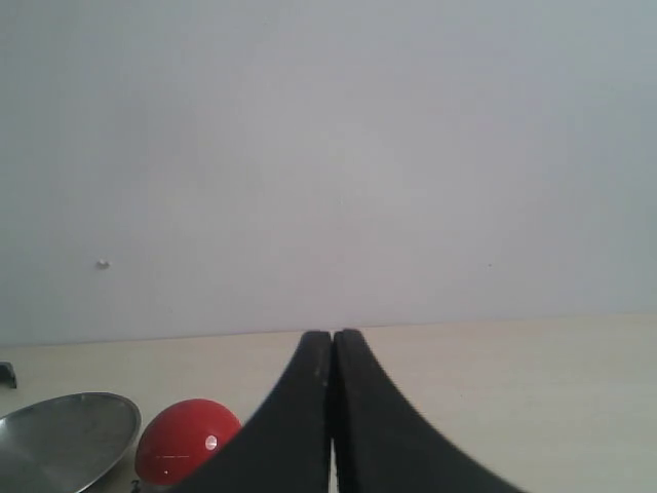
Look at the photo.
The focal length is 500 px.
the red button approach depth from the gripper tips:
227 millimetres
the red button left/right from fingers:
left: 113 millimetres
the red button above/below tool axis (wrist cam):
down: 232 millimetres
